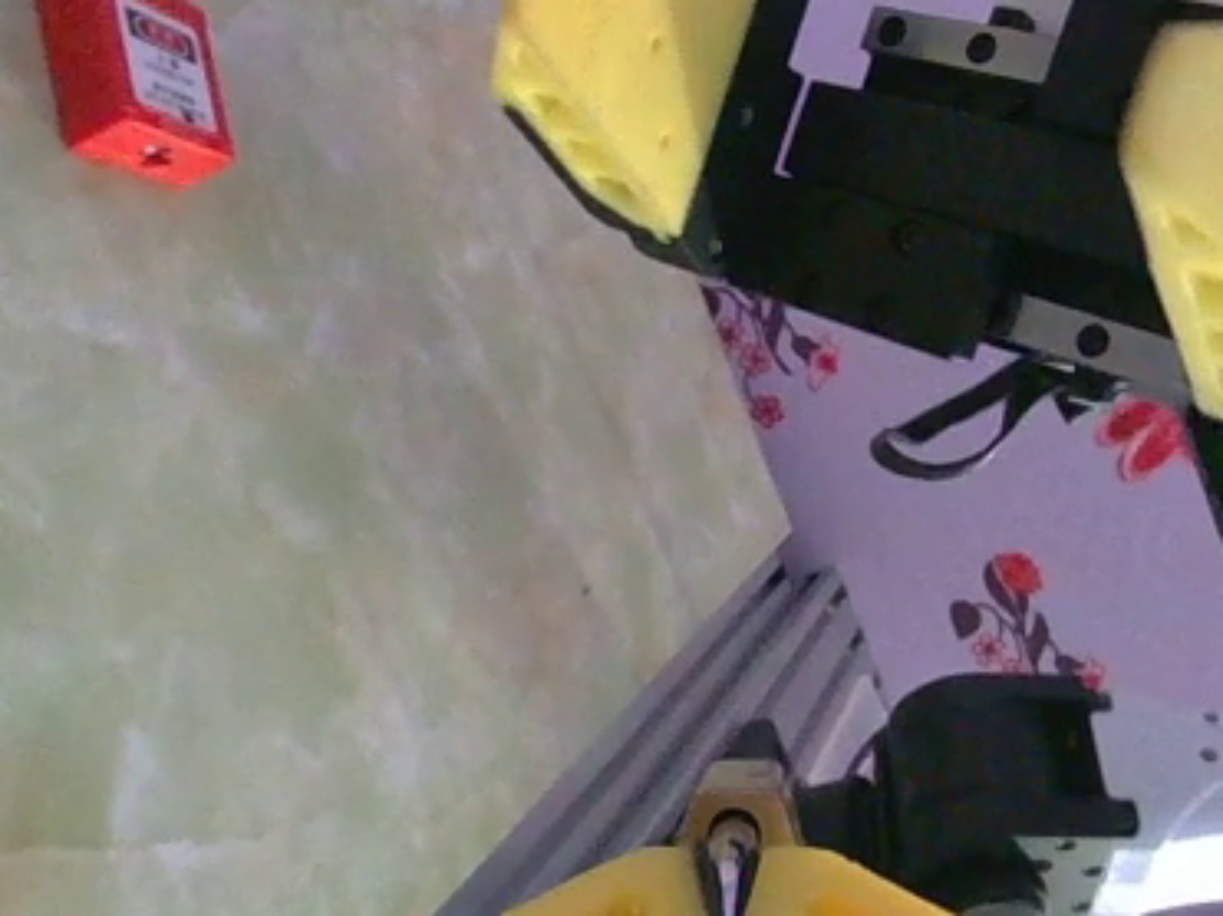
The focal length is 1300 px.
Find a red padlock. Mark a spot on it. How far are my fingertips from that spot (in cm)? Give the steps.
Where the fingertips would meet: pixel (727, 845), depth ~ 9.5 cm
Red padlock: pixel (130, 47), depth ~ 30.9 cm
Ahead = object depth - fingertip depth = 30.9 - 9.5 = 21.4 cm
Right of the fingertips ~ -14.1 cm
Down from the fingertips ~ -12.4 cm
Straight-line distance = sqrt(ahead**2 + right**2 + down**2) = sqrt(21.4**2 + (-14.1)**2 + (-12.4)**2) = 28.5 cm
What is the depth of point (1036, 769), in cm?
42.0
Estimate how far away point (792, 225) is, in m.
0.24
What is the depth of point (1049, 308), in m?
0.23
